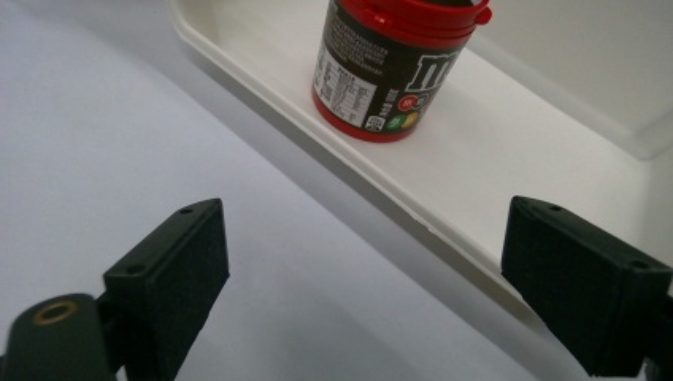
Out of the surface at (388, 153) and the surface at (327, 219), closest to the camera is the surface at (327, 219).
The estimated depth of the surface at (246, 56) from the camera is 0.201 m.
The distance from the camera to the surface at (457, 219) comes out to 0.171 m.
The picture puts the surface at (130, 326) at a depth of 0.060 m.
